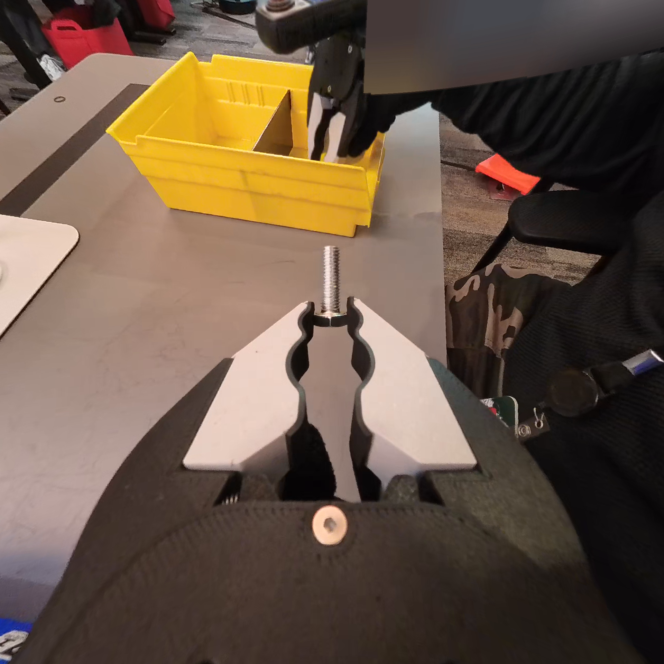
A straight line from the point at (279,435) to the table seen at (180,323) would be 28.8 cm long.
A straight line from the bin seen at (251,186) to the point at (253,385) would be 31.2 cm long.
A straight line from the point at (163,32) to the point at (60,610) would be 380.1 cm long.
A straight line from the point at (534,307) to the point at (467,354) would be 9.5 cm long.
